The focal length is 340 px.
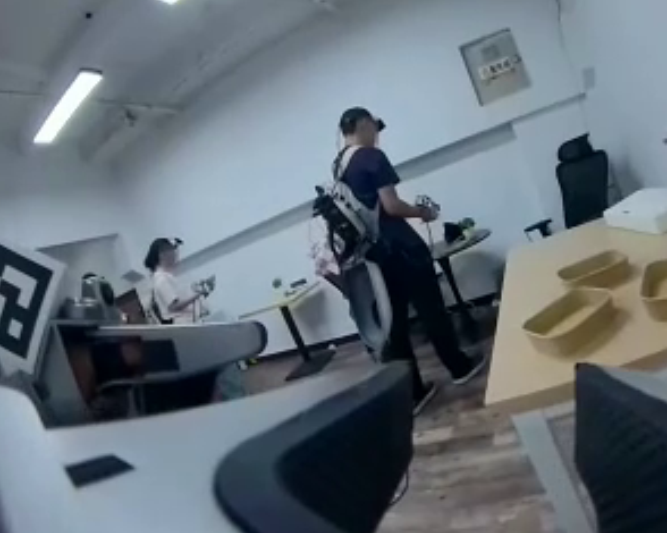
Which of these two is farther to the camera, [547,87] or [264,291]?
[264,291]

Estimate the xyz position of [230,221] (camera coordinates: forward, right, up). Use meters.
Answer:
(4.050, -1.155, 0.474)

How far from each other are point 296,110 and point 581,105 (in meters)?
2.72

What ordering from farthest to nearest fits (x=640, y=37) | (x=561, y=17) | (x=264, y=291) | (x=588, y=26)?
(x=264, y=291) → (x=561, y=17) → (x=588, y=26) → (x=640, y=37)

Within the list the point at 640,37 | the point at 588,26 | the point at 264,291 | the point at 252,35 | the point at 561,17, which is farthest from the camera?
the point at 264,291

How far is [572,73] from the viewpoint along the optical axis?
78.79 inches

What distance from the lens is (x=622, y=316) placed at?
0.46 m

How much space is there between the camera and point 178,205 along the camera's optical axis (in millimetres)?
4452

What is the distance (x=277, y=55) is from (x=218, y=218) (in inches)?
74.24

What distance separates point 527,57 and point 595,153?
1106mm

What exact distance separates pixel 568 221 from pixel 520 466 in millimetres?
1840

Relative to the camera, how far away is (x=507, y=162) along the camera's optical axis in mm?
2515

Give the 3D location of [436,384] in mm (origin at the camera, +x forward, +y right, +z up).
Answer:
(2085, 592, -754)

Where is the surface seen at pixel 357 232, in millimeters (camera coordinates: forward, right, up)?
(1693, 110, 162)

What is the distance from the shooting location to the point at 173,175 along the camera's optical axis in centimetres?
440.0

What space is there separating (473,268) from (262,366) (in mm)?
2585

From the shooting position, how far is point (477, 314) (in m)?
2.72

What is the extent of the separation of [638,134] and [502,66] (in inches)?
53.28

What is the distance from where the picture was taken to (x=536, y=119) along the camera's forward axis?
228.3cm

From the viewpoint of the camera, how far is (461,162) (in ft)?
8.91

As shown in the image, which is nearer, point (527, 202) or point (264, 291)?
point (527, 202)

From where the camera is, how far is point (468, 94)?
250.3cm
